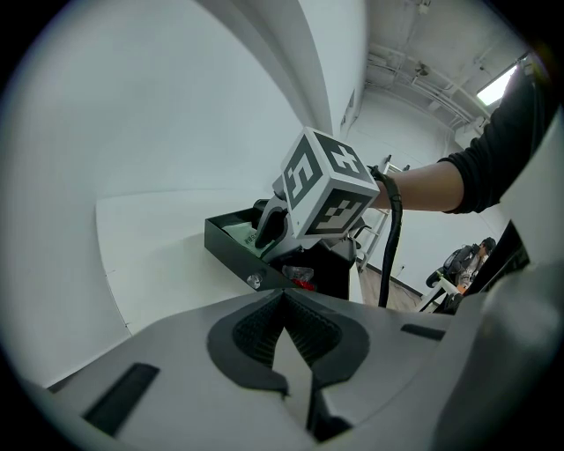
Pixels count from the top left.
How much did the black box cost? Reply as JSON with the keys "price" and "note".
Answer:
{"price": null, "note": "The price of the black box can't be told from the photo."}
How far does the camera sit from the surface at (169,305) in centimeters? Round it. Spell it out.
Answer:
Eleven centimetres
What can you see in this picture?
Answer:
Beyond my gripper's dark fingers, a person's arm is next to a device with a white cube of black-and-white square markers, which is reaching into a black box on a white surface in a white-walled room.
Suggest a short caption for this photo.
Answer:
Handheld gripper reaching into a black box
